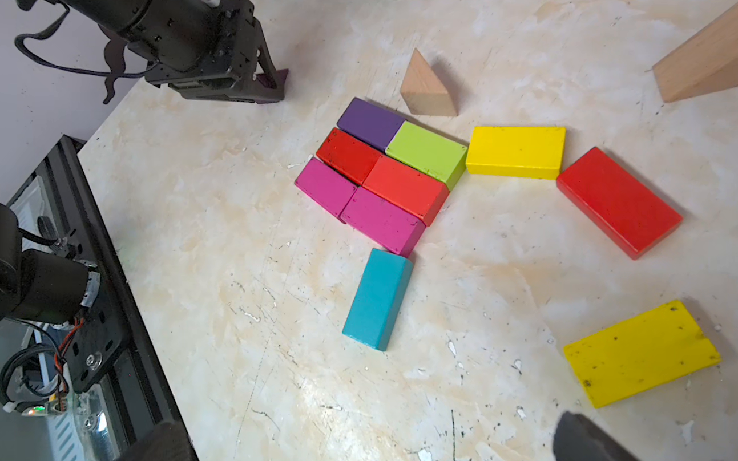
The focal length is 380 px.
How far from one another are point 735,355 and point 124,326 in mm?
465

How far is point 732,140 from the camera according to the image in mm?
222

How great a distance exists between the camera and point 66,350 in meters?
0.395

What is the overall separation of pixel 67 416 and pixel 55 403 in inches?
0.76

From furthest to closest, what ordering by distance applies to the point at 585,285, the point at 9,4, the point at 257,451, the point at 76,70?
the point at 76,70 → the point at 9,4 → the point at 257,451 → the point at 585,285

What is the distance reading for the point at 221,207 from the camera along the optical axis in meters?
0.389

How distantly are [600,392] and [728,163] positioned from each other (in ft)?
0.475

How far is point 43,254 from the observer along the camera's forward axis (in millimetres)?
383

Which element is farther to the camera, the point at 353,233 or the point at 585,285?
the point at 353,233

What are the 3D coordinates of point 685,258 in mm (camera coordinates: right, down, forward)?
(175, 14, 213)

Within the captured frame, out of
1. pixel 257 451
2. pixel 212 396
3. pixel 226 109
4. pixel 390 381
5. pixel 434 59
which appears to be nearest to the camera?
pixel 390 381

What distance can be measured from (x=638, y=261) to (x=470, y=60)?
7.61 inches

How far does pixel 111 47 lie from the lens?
588 mm

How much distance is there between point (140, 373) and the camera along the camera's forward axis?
1.184ft

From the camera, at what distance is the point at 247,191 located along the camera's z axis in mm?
382

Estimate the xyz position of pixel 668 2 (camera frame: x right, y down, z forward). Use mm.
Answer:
(210, -149, 265)

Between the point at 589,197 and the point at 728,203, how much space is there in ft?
0.229

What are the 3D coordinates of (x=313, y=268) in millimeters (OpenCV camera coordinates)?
(-46, 28, 317)

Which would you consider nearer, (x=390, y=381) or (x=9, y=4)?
(x=390, y=381)

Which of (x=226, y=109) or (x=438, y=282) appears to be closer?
(x=438, y=282)

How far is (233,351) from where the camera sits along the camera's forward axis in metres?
0.323

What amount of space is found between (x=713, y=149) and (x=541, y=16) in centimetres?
15.4

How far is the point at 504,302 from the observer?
246 mm
